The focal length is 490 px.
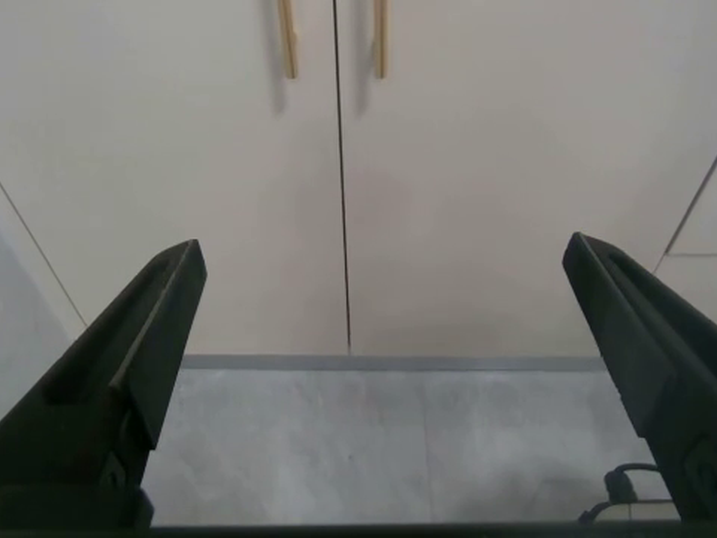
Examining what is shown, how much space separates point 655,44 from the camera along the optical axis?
42.6 centimetres

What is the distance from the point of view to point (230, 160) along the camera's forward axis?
0.51 m

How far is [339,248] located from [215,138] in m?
0.19

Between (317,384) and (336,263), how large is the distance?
297 millimetres

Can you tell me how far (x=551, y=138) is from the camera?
1.604ft

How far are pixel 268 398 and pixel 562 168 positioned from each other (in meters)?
0.56

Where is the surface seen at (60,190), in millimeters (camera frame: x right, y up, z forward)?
(-338, 89, 536)

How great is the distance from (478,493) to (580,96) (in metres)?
0.54

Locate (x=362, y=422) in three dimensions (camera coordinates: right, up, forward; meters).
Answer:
(0.004, -0.245, 0.773)

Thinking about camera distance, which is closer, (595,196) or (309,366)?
(595,196)

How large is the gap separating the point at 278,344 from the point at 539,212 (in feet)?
1.34

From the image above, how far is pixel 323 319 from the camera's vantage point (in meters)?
0.68

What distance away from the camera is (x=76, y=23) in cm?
41.5

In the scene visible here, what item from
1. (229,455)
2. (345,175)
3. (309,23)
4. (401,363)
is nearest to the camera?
(309,23)

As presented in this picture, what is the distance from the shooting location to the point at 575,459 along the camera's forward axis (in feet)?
2.40

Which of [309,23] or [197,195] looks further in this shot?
[197,195]

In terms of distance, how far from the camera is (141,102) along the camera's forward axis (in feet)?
1.52

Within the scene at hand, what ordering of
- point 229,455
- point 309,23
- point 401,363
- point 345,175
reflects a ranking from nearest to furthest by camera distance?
point 309,23 < point 345,175 < point 229,455 < point 401,363

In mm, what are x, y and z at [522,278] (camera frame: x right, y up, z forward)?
(209, -12, 625)

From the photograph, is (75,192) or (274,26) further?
(75,192)

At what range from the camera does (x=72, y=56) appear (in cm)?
43.5

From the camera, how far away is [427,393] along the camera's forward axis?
2.668 feet

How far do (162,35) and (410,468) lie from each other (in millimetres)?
637
